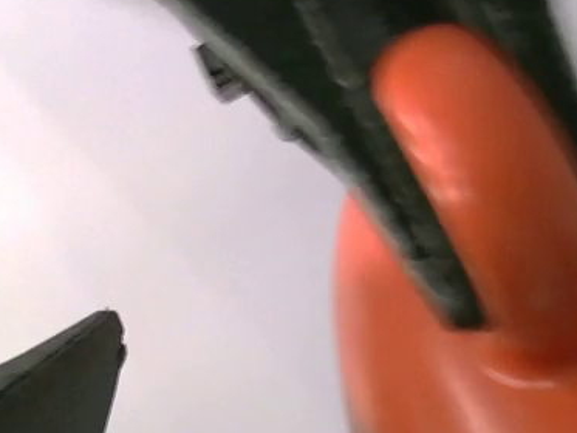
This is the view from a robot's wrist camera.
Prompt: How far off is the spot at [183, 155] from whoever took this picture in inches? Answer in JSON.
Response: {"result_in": 25.2}

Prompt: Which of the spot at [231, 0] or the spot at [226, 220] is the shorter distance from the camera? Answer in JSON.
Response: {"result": "spot at [231, 0]"}

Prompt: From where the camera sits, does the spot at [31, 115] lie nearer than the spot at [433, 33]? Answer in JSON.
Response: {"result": false}

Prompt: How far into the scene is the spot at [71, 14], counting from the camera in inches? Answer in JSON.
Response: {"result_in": 27.5}

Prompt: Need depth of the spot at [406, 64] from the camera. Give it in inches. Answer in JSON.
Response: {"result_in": 3.0}

